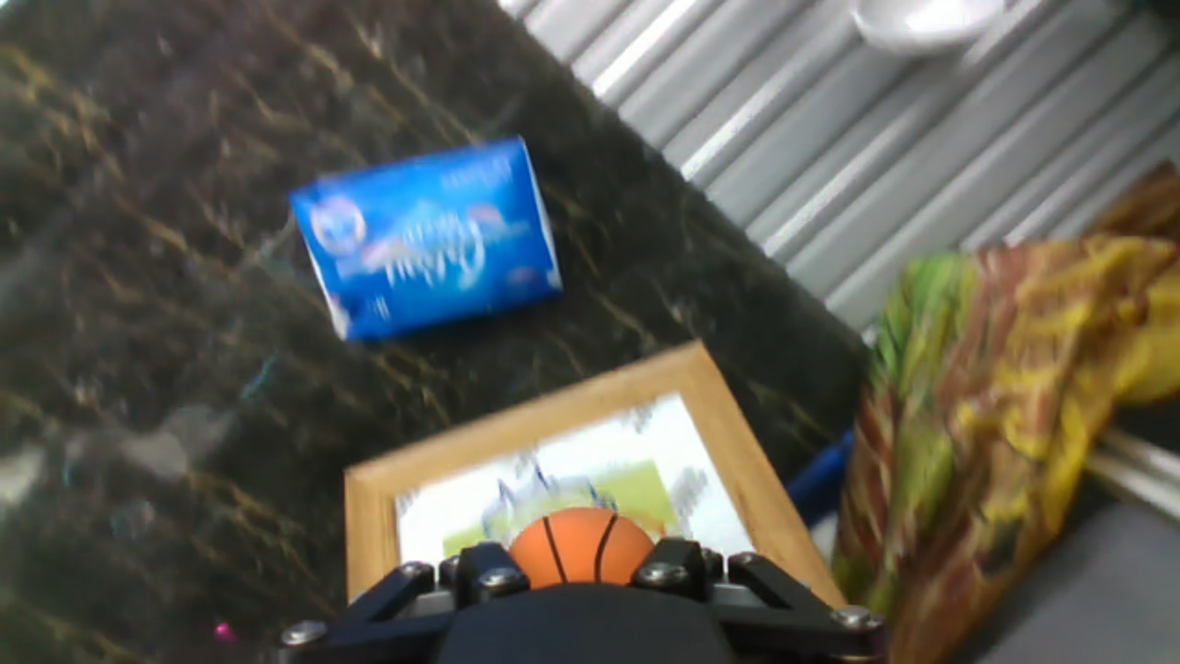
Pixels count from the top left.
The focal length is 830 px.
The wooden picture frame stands 16.4 cm high.
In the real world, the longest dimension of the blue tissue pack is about 13.7 cm.
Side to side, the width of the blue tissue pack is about 9.7 cm.
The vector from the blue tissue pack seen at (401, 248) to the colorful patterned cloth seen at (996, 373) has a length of 37.3 cm.
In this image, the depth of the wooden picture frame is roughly 45.7 cm.
